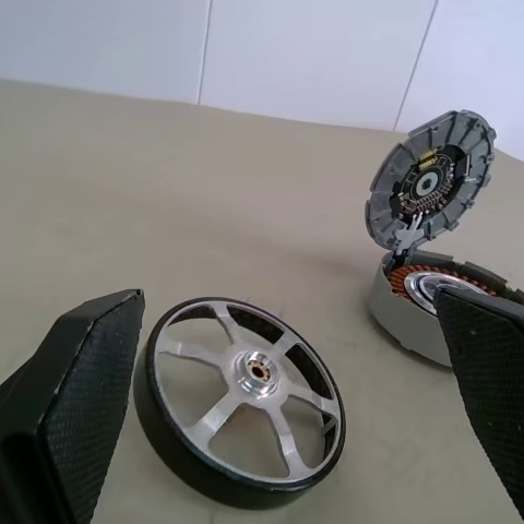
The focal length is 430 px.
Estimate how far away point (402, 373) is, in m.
0.224
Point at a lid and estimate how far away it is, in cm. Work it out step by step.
Position in the image: (430, 179)
Edges: (380, 244), (479, 115)
Size in the image = sqrt((479 - 380)^2 + (244 - 115)^2) = 163 px
Real size ≈ 9.1 cm
Distance from the camera = focal length * real size / size in the image = 430 * 9.1 / 163 = 24.0 cm
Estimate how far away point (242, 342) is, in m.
0.174
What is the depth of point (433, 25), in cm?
77.3
